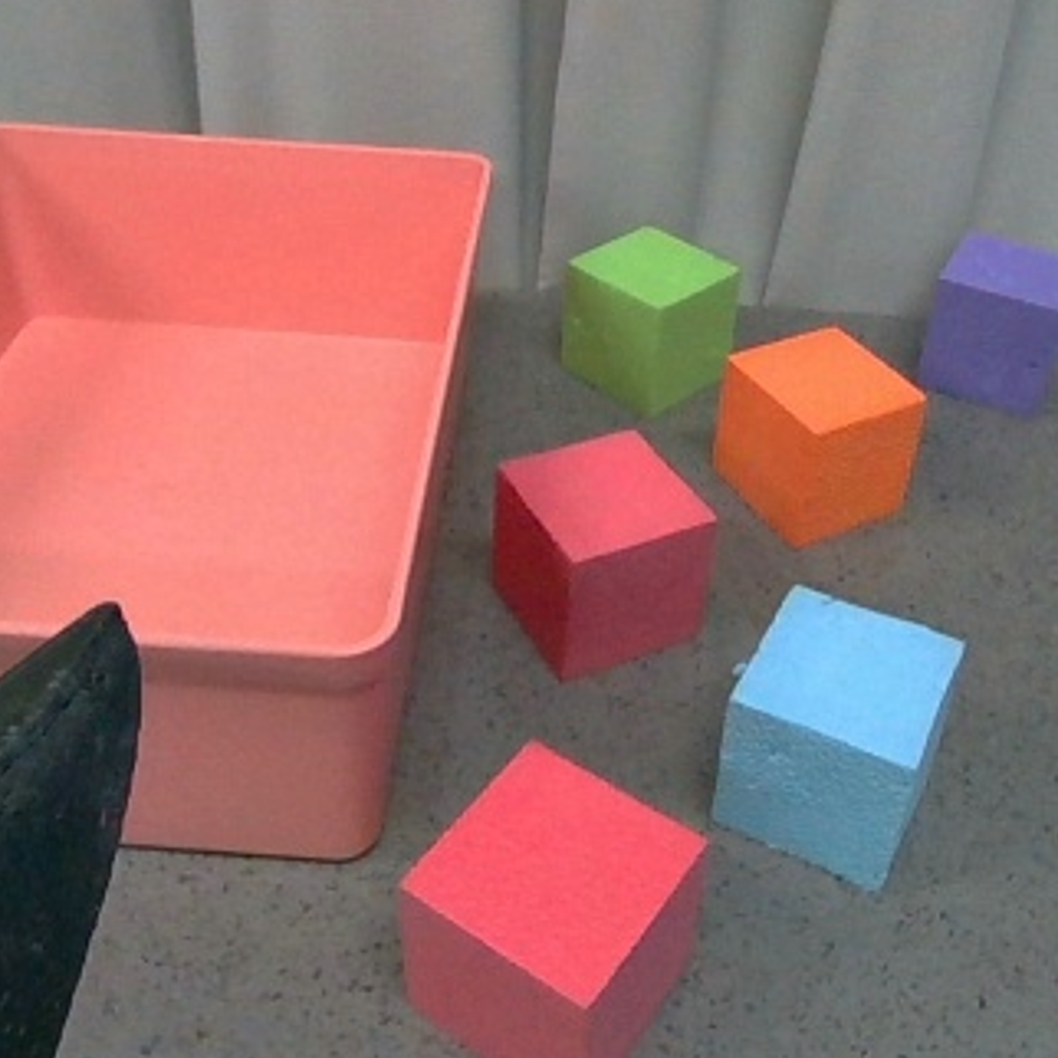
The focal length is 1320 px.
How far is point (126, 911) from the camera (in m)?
0.387
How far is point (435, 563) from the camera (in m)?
0.527
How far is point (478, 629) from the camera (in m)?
0.499
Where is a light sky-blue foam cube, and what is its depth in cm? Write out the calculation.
Location: (839, 701)
Edge pixels: (787, 848), (878, 611)
Span in the image = sqrt((878 - 787)**2 + (848 - 611)**2) = 254 px
Real span ~ 8.1 cm
Distance from the camera = focal length * real span / span in the image = 1320 * 8.1 / 254 = 42.1 cm
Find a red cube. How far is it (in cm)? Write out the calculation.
Location: (606, 537)
Edge pixels: (574, 446), (635, 658)
Span in the image = sqrt((635 - 574)**2 + (658 - 446)**2) = 221 px
Real span ~ 8.1 cm
Distance from the camera = focal length * real span / span in the image = 1320 * 8.1 / 221 = 48.4 cm
